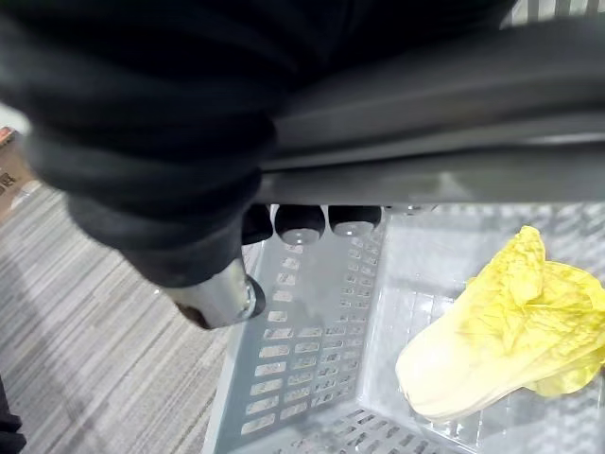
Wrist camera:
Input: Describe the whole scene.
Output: A grey plastic basket with slotted sides holds a leafy vegetable that looks like a napa cabbage. Dark, blurry gripper parts fill the top of the view. A grey streaked floor is visible on the left, with part of a brown box at the edge.
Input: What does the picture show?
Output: A pale yellow leafy cabbage lies in a grey plastic basket beneath black gripper parts.
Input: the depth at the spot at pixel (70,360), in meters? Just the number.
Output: 0.873
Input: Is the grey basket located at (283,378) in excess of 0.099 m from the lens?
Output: yes
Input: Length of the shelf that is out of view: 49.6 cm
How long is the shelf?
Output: The shelf is 49.6 cm long.
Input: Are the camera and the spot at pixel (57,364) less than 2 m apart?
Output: yes
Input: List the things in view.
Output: Cabbage, grey basket, black gripper parts, floor, brown box
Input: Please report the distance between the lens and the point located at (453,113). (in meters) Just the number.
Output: 0.054
